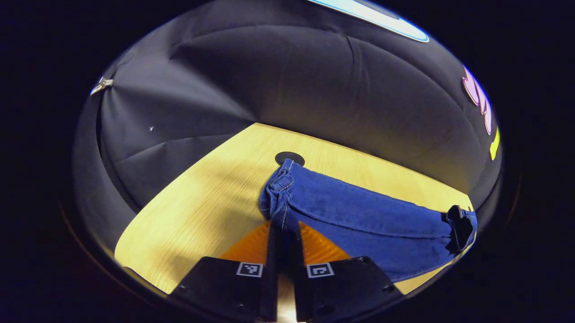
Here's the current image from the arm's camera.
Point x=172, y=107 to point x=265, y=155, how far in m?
0.322
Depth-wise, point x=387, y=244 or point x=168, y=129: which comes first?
point x=387, y=244
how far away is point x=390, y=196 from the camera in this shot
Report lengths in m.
0.211
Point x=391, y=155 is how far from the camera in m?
0.310
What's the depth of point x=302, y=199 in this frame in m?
0.187
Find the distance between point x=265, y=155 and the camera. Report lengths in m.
0.273
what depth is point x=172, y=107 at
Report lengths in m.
0.276
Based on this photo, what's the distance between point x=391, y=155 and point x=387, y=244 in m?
0.276
